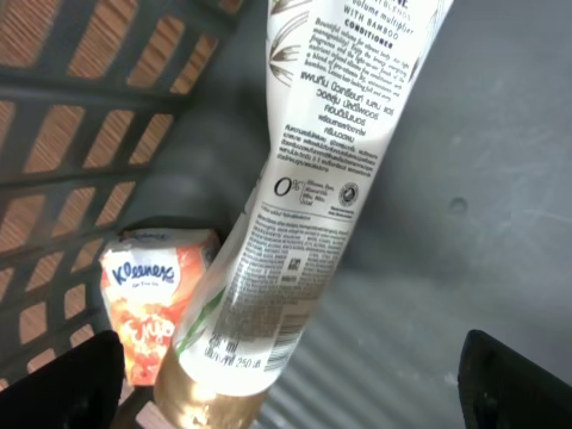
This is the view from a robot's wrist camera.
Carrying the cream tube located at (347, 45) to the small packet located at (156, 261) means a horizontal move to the left in the frame.
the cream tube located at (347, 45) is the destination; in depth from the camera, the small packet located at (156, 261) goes closer
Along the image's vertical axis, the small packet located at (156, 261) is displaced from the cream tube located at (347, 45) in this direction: down.
